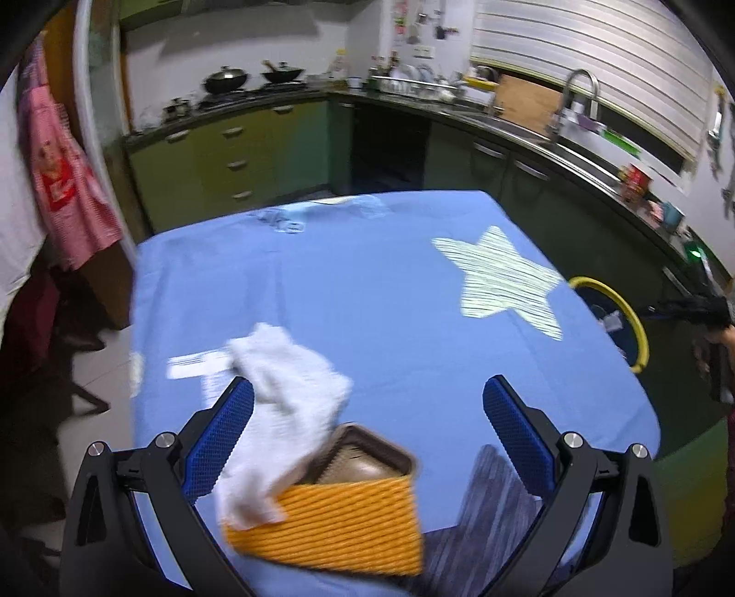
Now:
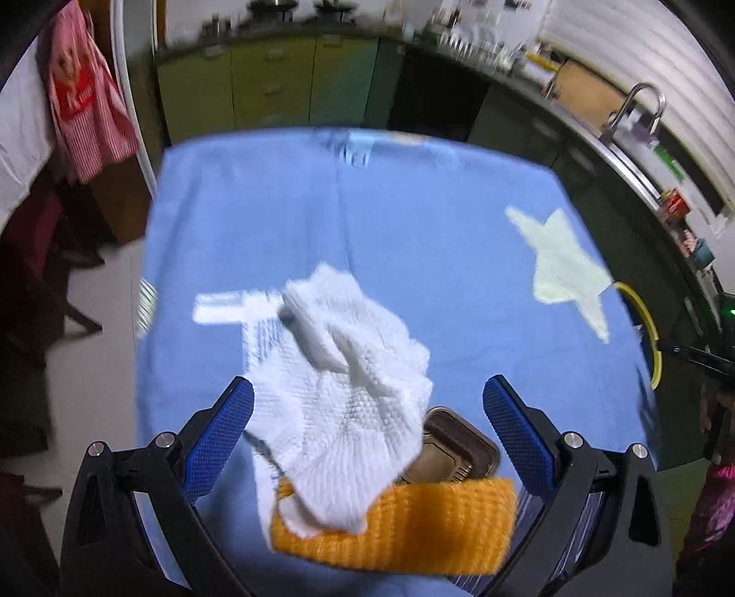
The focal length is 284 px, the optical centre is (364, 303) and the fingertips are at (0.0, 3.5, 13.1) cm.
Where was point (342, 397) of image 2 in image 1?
[270, 422]
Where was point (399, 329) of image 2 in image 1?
[322, 365]
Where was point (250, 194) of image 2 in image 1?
[206, 273]
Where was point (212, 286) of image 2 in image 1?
[181, 351]
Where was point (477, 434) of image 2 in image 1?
[389, 445]
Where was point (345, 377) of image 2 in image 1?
[272, 406]
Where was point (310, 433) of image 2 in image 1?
[250, 451]
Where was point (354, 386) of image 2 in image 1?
[277, 412]
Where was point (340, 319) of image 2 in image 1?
[267, 362]
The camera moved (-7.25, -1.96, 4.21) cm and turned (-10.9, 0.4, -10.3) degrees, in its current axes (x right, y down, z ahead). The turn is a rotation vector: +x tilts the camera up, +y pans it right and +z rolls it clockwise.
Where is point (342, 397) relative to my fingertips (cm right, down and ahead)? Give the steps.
In image 1: (270, 422)
Lens distortion: too large to triangulate
Depth by eye ≈ 17.5 cm
Right of the camera ≈ -1.4 cm
Down from the camera ≈ 6.1 cm
Offset = (right, down, depth) − fingertips = (-1.4, 6.1, 17.5) − (0.0, 3.5, 13.1) = (-1.4, 2.6, 4.4) cm
Would the fingertips close on that exact spot? no
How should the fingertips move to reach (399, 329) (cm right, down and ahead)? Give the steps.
In image 1: (322, 365)
Lens distortion: small
With the camera's turn undone = (322, 365) rotated by (10.9, -0.4, 10.3) degrees = (315, 302)
Shift in x = 315 − 399 = -84 px
Pixels from centre = 315 − 364 = -49 px
Depth = (focal length × move right − pixels from centre × move ahead) / shift = (284 × (-7.25) − (-49) × 4.21) / (-84) = (-2059 − (-206.29)) / (-84) = -1852.71 / (-84) = 22.1 cm
Right of the camera = (x − centre x) × depth / focal length = (399 − 364) × 22.1 / 284 = 2.7 cm
Down from the camera = (y − centre y) × depth / focal length = (329 − 303) × 22.1 / 284 = 2.0 cm
Offset = (right, down, depth) − fingertips = (2.7, 2.0, 22.1) − (0.0, 3.5, 13.1) = (2.7, -1.5, 9.0) cm
Would the fingertips close on that exact spot? no
